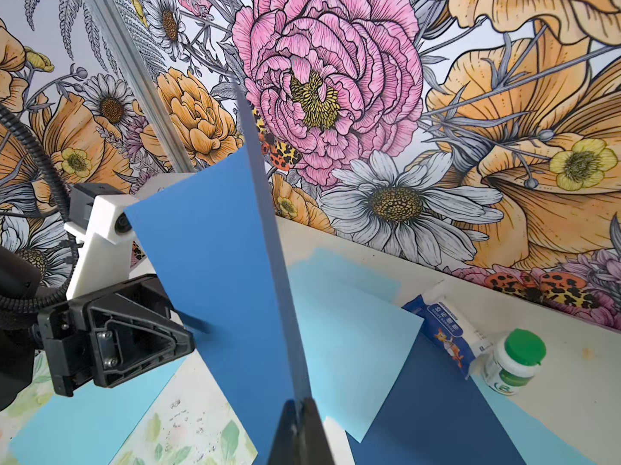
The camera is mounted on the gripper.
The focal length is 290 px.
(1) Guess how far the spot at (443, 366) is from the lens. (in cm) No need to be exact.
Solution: 47
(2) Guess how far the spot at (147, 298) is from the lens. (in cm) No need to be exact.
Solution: 24
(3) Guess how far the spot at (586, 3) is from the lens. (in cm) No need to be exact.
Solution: 30
